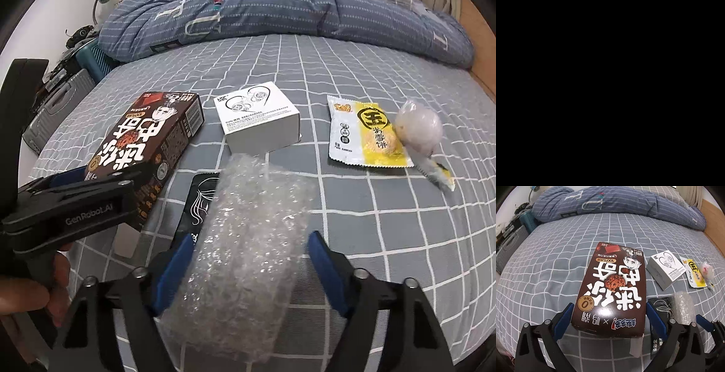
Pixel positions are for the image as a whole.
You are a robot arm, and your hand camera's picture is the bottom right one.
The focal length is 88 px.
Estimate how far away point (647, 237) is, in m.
0.292
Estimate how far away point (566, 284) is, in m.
0.172
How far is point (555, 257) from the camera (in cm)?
22.3
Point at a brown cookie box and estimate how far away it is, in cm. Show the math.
Location: (610, 289)
Edge pixels: (581, 284), (646, 298)
Size in pixels = sqrt((646 - 581)**2 + (298 - 284)**2) = 66 px
True size ~ 8.9 cm
Distance from the camera = focal length * true size / size in pixels = 88 * 8.9 / 66 = 11.9 cm
